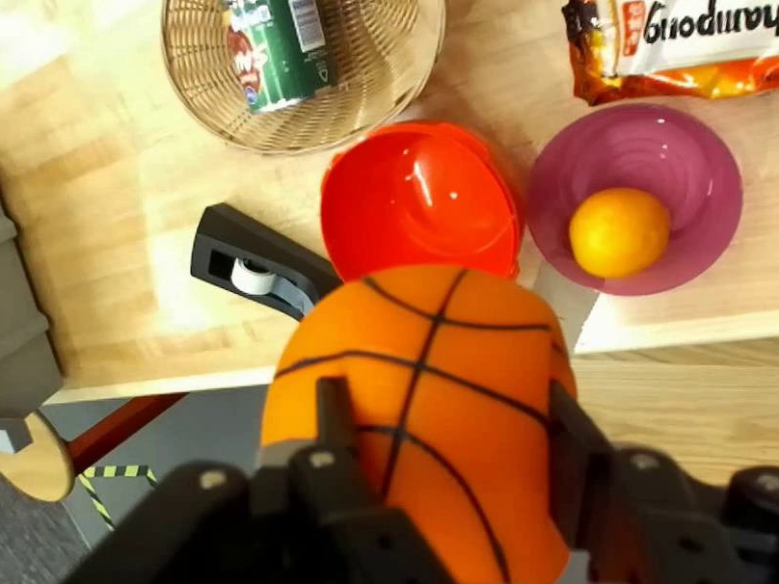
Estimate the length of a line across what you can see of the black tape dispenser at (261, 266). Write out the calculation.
True span ≈ 6.2 cm
Edge pixels: (246, 298), (278, 234)
Span in the image = √((278 − 246)² + (298 − 234)²) = 72 px
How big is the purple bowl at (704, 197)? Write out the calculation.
True span ≈ 12.1 cm
Edge pixels: (597, 111), (671, 288)
Span in the image = √((671 − 597)² + (288 − 111)²) = 192 px
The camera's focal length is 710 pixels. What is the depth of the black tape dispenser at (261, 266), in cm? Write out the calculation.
Depth = focal length × true span / span in the image = 710 × 6.2 / 72 = 61.1 cm
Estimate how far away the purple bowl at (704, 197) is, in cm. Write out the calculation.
Depth = focal length × true span / span in the image = 710 × 12.1 / 192 = 44.7 cm
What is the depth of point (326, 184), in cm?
48.5
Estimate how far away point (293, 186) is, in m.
0.593
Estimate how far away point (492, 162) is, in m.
0.425
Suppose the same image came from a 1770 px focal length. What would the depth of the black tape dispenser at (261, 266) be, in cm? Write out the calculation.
Depth = focal length × true span / span in the image = 1770 × 6.2 / 72 = 152.4 cm
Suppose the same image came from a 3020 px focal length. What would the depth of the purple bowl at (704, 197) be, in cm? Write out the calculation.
Depth = focal length × true span / span in the image = 3020 × 12.1 / 192 = 190.3 cm
